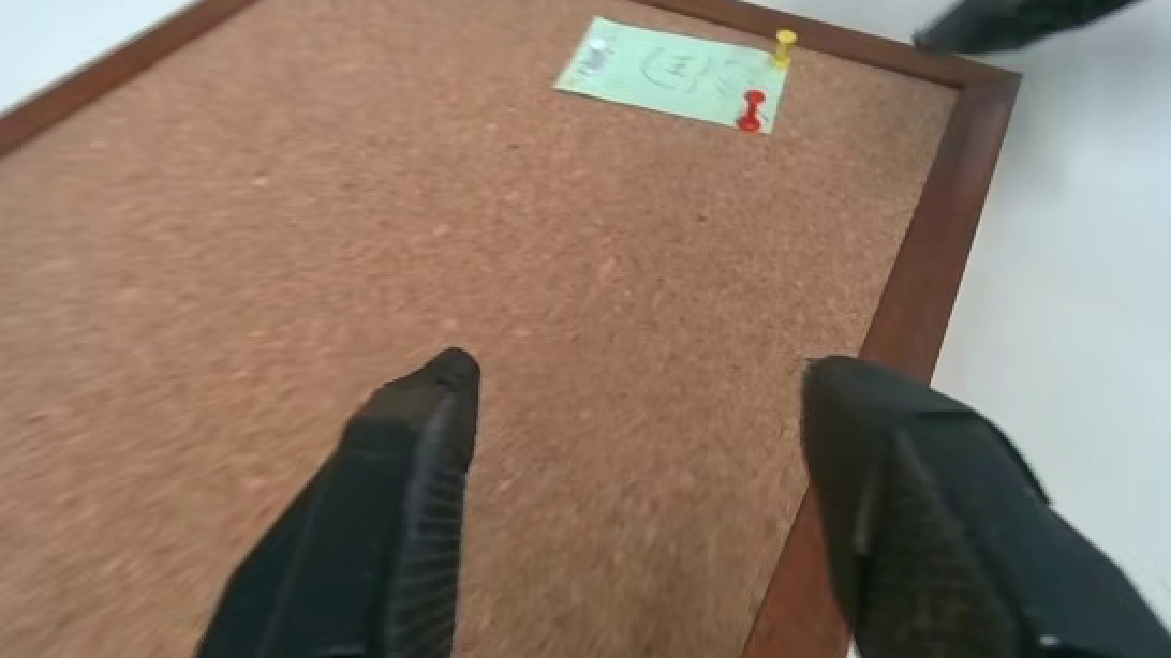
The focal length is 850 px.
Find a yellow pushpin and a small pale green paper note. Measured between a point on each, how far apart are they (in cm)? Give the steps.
Yellow pushpin: pixel (788, 39), depth ≈ 29.7 cm
Small pale green paper note: pixel (691, 78), depth ≈ 29.7 cm
Offset in the image plane ≈ 3.7 cm
Depth offset = 29.7 - 29.7 = 0.0 cm
Distance = sqrt(offset in the image plane^2 + depth offset^2) = sqrt(3.7^2 + 0.0^2) = 3.7 cm
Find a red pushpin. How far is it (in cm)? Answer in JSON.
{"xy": [749, 121], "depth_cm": 27.8}
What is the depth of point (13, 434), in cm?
18.9
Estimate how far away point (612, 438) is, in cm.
19.2
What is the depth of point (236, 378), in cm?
20.1
